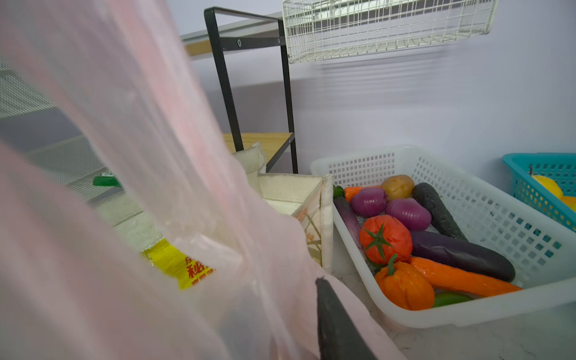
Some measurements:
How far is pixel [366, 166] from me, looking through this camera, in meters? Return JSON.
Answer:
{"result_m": 0.497}
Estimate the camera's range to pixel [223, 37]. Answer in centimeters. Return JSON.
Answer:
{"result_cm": 21.0}
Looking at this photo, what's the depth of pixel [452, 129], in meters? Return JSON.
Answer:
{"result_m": 0.446}
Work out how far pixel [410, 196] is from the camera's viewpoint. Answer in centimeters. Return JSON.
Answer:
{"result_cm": 43.9}
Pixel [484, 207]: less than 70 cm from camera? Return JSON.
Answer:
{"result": true}
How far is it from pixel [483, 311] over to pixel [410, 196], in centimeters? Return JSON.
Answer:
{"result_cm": 26.6}
